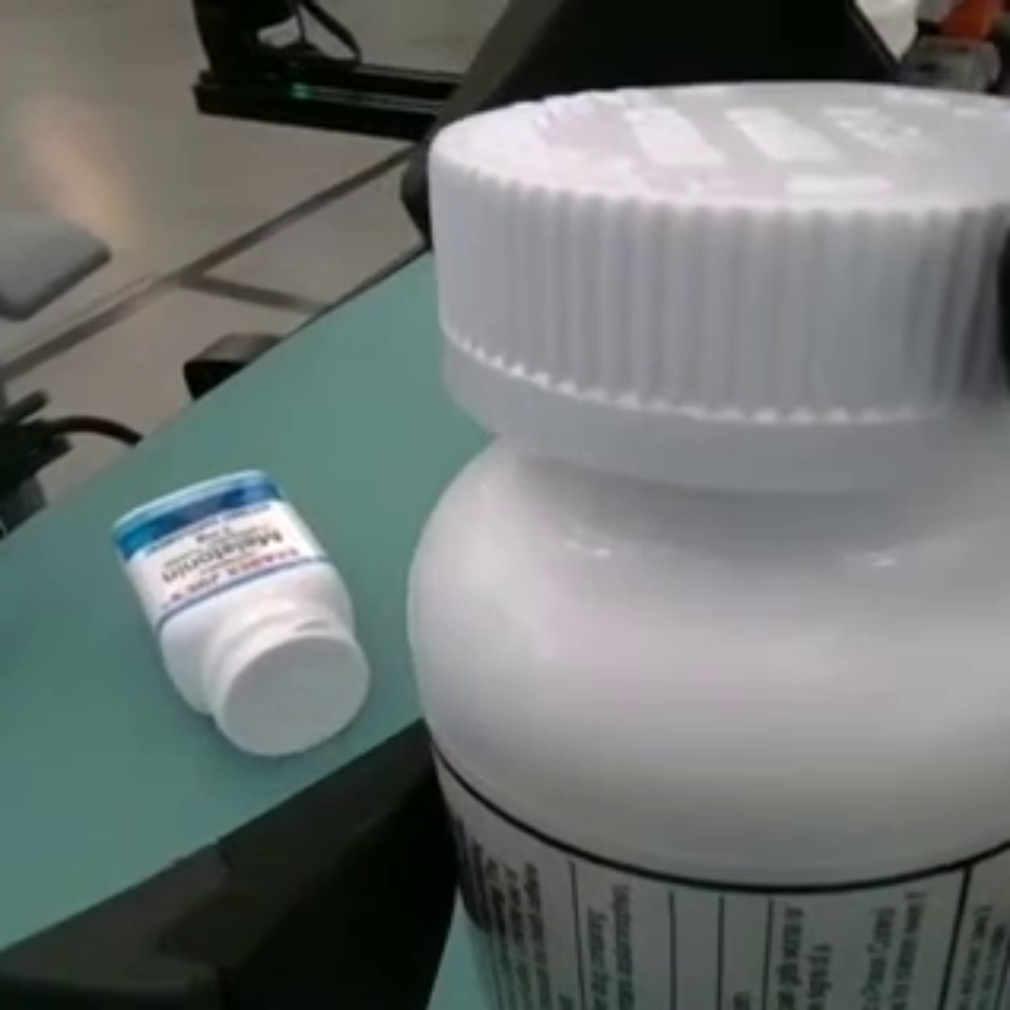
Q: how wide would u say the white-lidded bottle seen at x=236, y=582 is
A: 4.9 centimetres
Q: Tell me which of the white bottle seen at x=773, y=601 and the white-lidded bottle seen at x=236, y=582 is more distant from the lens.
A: the white-lidded bottle
